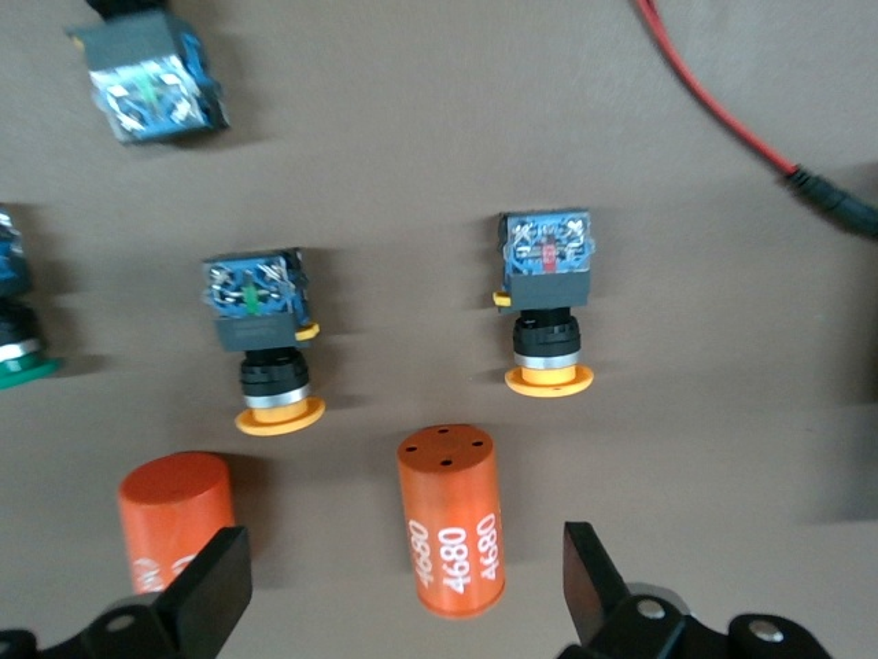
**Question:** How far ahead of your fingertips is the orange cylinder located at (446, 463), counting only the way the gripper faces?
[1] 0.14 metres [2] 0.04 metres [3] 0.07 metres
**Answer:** 3

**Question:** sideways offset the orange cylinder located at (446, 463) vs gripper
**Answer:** Right: 0.01 metres.

